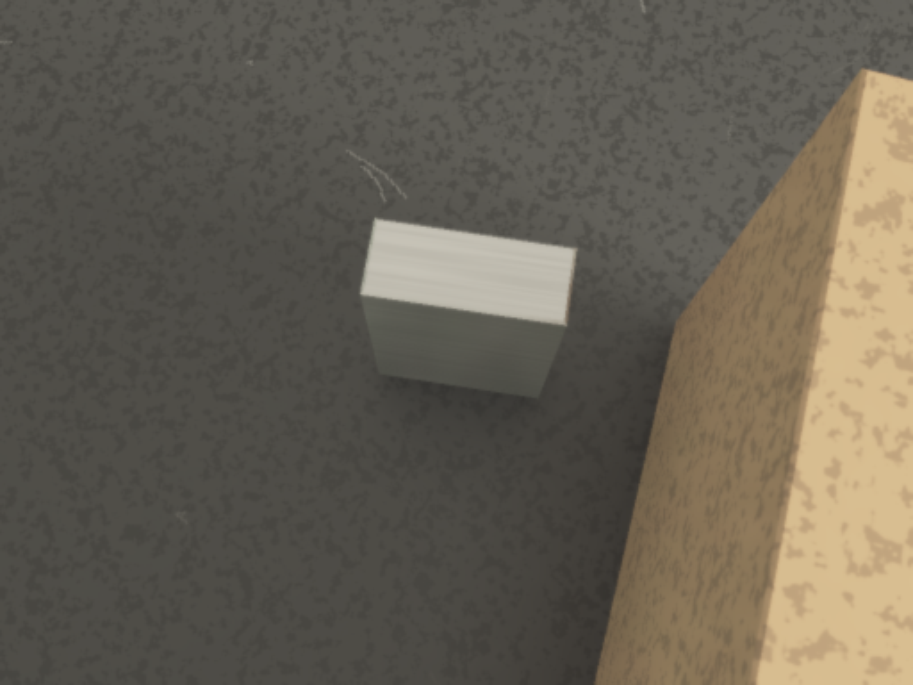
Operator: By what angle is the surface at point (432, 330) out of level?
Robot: 90°
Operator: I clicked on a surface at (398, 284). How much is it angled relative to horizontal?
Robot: 0°
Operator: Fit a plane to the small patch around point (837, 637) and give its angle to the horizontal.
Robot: 0°
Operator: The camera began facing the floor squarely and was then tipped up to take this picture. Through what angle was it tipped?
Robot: 17°
